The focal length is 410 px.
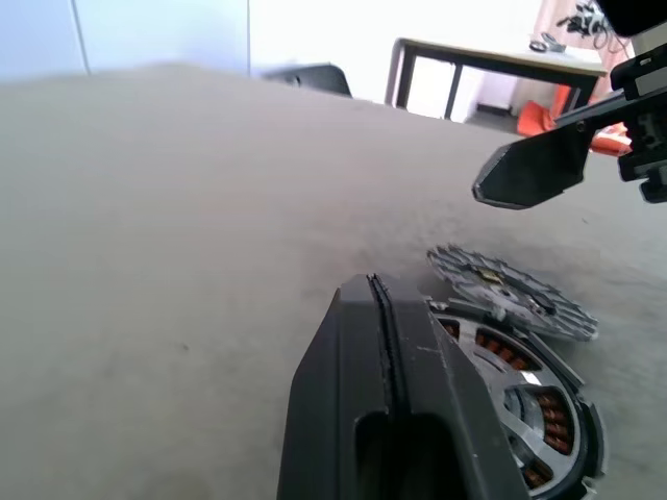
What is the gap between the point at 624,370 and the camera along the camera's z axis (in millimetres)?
199

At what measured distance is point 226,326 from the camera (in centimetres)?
19.5

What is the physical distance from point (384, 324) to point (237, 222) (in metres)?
0.22

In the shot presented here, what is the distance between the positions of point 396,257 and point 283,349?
0.364 feet

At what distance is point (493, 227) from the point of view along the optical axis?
12.57 inches

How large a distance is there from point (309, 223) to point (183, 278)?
0.325ft

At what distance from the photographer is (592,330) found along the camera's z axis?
0.646 feet

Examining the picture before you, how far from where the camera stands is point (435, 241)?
0.29 metres

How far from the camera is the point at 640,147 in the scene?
195mm

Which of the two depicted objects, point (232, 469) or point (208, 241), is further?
point (208, 241)

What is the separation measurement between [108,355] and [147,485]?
0.07m

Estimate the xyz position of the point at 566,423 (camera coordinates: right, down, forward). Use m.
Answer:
(0.086, 0.062, 0.149)

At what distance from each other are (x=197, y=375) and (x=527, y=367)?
5.31 inches

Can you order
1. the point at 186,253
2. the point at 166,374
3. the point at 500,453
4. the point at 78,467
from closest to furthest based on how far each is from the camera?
the point at 500,453
the point at 78,467
the point at 166,374
the point at 186,253

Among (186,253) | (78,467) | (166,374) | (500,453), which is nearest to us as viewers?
(500,453)

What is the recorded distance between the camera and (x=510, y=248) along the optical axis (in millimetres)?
293

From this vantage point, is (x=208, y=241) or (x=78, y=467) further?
(x=208, y=241)

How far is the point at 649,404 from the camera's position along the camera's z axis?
0.600 ft

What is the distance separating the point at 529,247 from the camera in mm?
296

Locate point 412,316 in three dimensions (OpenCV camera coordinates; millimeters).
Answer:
(14, 11, 75)

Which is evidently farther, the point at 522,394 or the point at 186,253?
the point at 186,253

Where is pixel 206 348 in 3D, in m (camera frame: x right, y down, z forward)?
(-0.056, 0.042, 0.182)

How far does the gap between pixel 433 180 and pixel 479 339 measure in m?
0.24
